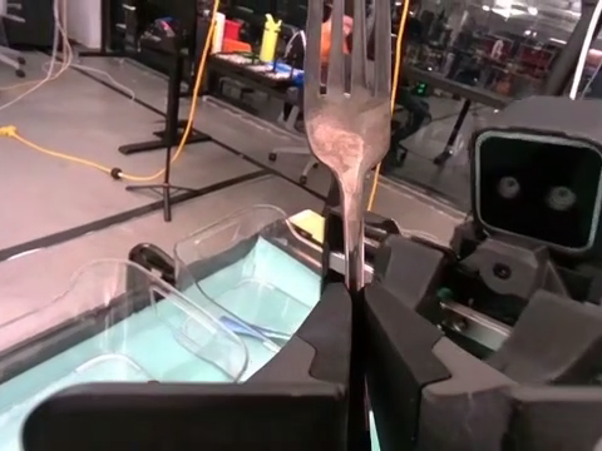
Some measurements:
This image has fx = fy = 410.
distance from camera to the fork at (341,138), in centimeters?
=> 11.4 cm
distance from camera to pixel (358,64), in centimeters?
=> 11.4 cm
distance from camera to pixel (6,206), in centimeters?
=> 200.4 cm
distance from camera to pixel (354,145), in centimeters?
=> 11.3 cm
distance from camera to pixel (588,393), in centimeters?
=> 3.4 cm
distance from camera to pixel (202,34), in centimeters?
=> 212.7 cm
